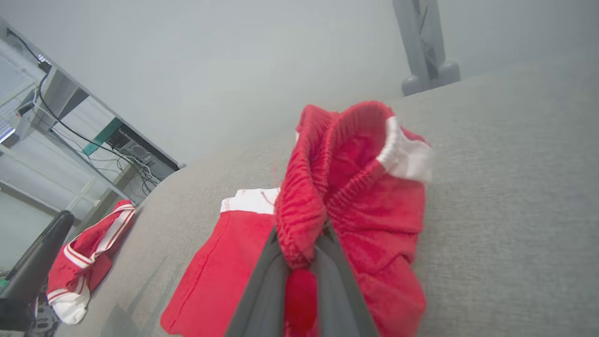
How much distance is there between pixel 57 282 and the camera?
0.38m

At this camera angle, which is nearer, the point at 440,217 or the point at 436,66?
the point at 440,217

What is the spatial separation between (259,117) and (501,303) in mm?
708

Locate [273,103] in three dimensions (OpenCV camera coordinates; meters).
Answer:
(-0.074, -0.243, 0.668)

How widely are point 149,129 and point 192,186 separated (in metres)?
0.64

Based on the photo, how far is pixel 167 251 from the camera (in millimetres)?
329

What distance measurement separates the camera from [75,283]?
0.37 meters

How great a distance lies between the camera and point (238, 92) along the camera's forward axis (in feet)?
2.19

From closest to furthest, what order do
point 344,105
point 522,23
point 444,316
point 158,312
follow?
point 444,316 → point 158,312 → point 522,23 → point 344,105

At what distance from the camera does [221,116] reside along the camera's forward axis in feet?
2.50

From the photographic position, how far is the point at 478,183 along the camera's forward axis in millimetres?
158

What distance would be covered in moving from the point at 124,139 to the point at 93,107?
971 mm

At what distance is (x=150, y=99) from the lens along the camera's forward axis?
77.5 centimetres

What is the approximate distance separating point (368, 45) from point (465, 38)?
185 mm

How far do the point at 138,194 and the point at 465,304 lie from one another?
2.29 metres

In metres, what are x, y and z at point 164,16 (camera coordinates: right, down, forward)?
(-0.327, -0.413, 0.542)

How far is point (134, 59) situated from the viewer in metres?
0.66

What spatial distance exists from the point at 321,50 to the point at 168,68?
0.45 meters

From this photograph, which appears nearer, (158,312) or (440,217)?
(440,217)

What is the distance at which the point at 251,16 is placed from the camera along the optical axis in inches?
19.61

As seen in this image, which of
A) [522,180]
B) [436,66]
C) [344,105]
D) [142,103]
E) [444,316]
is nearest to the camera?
[444,316]

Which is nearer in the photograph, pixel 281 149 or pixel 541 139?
pixel 541 139

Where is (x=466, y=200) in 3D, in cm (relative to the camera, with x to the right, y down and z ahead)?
(11.5, 0.9, 15.5)
